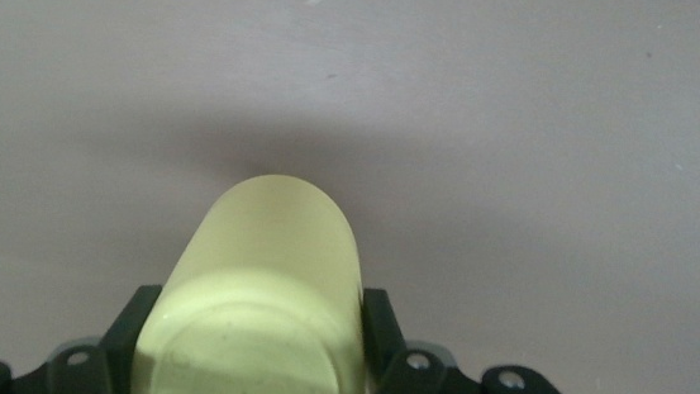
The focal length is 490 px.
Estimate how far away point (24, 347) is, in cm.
29.3
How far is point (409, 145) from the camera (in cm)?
28.0
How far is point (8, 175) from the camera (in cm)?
28.5
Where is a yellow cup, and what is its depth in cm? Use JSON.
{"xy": [248, 349], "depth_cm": 11.5}
